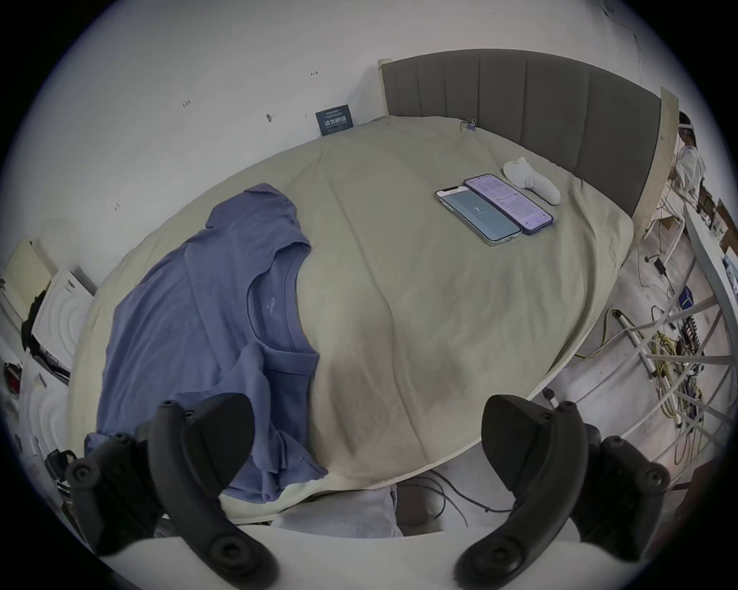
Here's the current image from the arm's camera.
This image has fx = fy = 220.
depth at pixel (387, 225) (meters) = 0.301
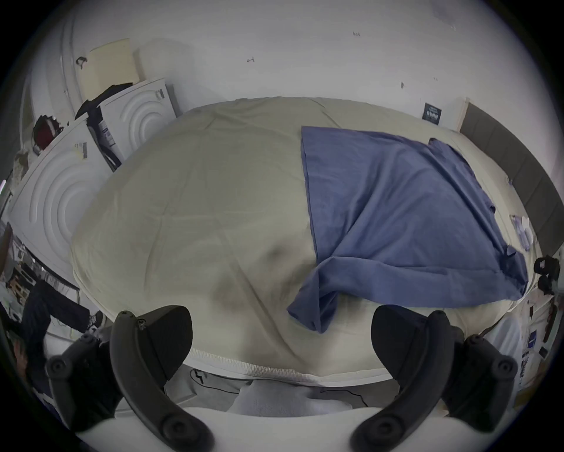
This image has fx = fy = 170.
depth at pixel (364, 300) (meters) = 0.164
